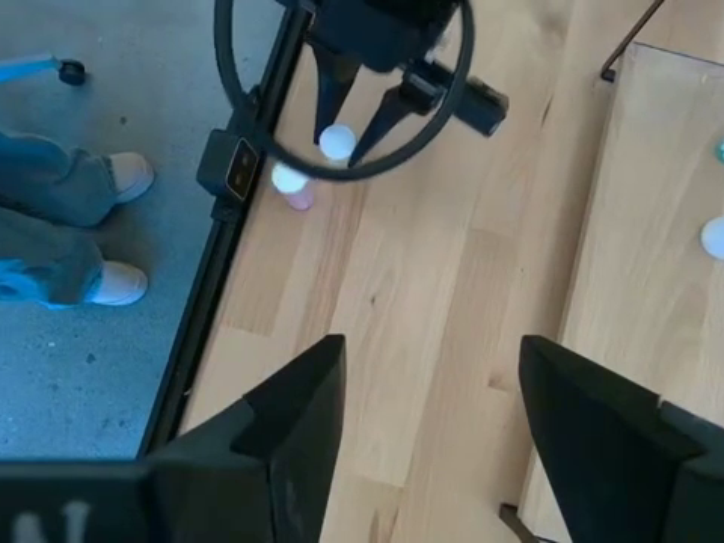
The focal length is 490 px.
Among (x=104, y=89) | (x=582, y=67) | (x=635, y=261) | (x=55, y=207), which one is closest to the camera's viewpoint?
(x=635, y=261)

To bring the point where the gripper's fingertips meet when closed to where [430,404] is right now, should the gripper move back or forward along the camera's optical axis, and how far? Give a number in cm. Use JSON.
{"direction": "forward", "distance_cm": 29.9}

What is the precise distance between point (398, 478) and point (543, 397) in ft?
1.125

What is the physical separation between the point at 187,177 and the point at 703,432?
1388 mm

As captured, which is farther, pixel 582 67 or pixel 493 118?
pixel 582 67

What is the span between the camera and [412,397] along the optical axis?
1.342 ft

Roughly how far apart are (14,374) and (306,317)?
1.189 metres

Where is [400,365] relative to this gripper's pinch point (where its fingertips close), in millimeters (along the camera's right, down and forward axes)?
(17, 62, 305)

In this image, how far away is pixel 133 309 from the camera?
1272mm

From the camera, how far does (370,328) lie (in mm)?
420

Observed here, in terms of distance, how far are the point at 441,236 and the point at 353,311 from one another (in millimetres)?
101

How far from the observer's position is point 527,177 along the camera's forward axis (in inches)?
17.07

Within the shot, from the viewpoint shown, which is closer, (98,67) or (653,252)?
(653,252)

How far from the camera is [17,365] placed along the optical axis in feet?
4.136

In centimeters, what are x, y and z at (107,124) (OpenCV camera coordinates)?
(-68.9, -39.9, 135.4)

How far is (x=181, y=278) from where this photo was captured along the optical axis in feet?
4.199

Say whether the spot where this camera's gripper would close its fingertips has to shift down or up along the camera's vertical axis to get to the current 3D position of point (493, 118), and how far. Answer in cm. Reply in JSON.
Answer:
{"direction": "up", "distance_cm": 11.3}

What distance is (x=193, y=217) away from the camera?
1306 mm

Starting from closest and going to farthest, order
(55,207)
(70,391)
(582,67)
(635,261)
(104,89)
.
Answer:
(635,261)
(582,67)
(55,207)
(70,391)
(104,89)

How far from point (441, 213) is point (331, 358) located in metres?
0.359

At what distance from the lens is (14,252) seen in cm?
91.9

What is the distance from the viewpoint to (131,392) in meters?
1.237

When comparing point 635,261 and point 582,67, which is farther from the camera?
point 582,67

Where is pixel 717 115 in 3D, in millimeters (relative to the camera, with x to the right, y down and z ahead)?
(297, -130, 389)

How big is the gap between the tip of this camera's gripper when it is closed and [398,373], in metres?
0.312

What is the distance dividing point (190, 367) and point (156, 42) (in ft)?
4.185

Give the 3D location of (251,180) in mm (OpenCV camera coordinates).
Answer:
(-100, -82, 448)
